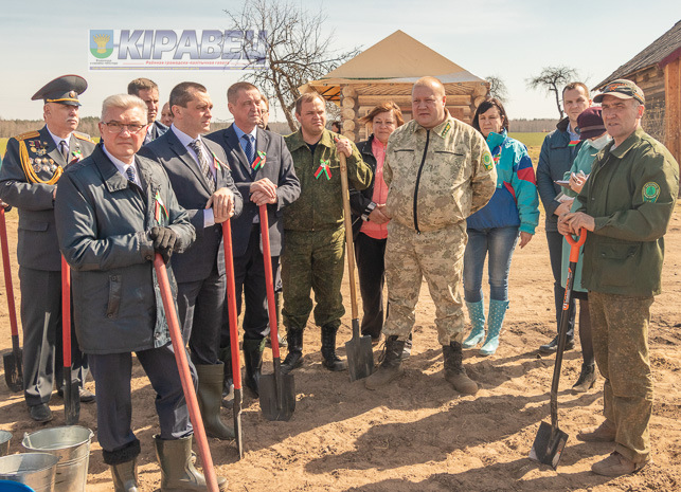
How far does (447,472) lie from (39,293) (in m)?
3.28

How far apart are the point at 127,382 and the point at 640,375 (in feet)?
9.75

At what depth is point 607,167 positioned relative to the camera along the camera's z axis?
3.61 meters

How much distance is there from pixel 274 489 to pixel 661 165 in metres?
2.94

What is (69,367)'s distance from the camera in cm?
410

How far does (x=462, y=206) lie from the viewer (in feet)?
15.2

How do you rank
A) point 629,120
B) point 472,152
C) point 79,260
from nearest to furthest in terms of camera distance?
1. point 79,260
2. point 629,120
3. point 472,152

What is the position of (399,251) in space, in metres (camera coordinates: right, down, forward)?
(0.49, 0.04, 4.85)

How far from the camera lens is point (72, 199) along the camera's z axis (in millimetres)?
2922

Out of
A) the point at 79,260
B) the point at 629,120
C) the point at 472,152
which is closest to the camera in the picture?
the point at 79,260

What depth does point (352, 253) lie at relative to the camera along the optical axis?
16.9 ft

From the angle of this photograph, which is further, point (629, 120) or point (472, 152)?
point (472, 152)

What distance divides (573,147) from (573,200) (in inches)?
50.8

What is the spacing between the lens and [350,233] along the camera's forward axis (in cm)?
510

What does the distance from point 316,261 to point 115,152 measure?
2.43 meters

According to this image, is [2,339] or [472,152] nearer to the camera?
[472,152]

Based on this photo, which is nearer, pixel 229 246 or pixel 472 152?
pixel 229 246

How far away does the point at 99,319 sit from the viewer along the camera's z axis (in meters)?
2.96

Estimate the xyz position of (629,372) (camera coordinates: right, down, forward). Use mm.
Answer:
(1731, 761, 3490)

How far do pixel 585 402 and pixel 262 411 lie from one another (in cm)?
253

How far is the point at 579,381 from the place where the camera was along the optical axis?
190 inches

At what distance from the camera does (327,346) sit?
5.43 meters

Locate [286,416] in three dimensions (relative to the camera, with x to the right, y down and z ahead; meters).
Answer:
(-0.40, 1.27, 4.35)
